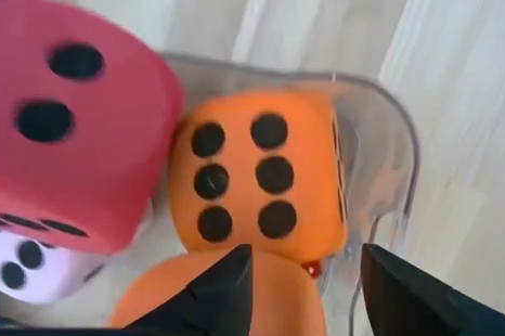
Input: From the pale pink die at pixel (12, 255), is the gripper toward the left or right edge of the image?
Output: right
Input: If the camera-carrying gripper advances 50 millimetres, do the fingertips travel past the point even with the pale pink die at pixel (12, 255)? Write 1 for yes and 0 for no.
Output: 0
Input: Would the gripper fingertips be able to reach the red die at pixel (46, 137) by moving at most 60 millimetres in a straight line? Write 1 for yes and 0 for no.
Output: 0
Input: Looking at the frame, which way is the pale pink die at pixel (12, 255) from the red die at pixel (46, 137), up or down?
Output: down
